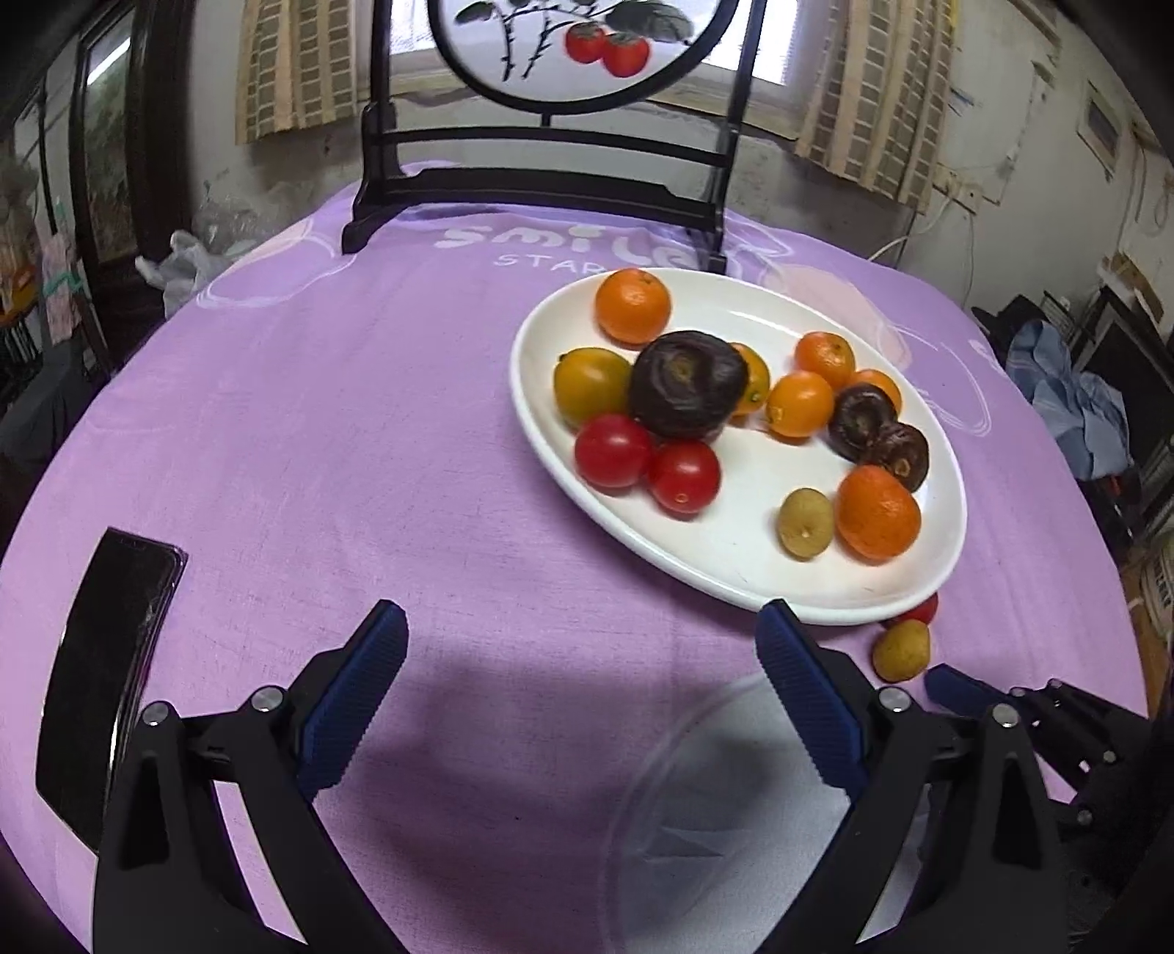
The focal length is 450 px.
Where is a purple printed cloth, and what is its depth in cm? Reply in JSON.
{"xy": [315, 428], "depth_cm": 19.8}
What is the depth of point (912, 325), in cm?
36.1
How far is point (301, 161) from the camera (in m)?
0.778
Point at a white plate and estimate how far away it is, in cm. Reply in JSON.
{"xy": [727, 551], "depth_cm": 17.4}
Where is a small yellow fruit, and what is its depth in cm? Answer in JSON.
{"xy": [902, 650], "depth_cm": 13.8}
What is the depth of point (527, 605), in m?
0.160
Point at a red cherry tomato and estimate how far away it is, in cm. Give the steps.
Position in the image: (682, 472)
Edges: (684, 441), (684, 514)
Apparent size = 514 − 441 = 73 px
Physical size ≈ 2.8 cm
Depth = focal length × physical size ÷ apparent size = 450 × 2.8 ÷ 73 = 17.3 cm
